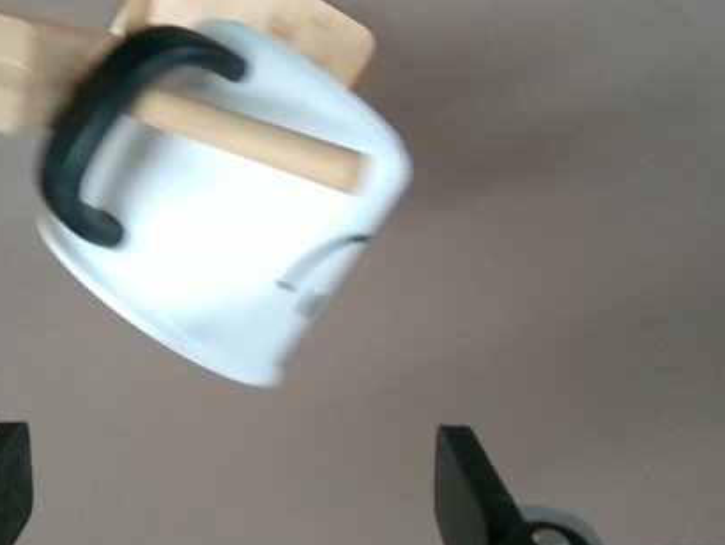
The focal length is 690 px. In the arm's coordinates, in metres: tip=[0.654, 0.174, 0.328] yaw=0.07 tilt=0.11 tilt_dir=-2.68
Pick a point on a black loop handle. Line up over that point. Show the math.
Black loop handle: at (156, 50)
Where the gripper would land: (263, 374)
Gap right in the picture ~ -0.018 m
Gap up in the picture ~ 0.099 m
Picture right, in the arm's axes = (cos(yaw), sin(yaw)) = (cos(0.07), sin(0.07)) = (0.998, 0.070)
Picture up, in the arm's axes = (-sin(yaw), cos(yaw)) = (-0.070, 0.998)
Move = gap right * picture right + gap up * picture up = -0.018 * (0.998, 0.070) + 0.099 * (-0.070, 0.998) = (-0.025, 0.098) m
Target = tip + move = (0.654, 0.174) + (-0.025, 0.098) = (0.629, 0.272) m
Distance to move = sqrt((-0.025)**2 + 0.098**2) = 0.101 m
Already lined up (within 0.02 m)? 0.101 >= 0.02, so no
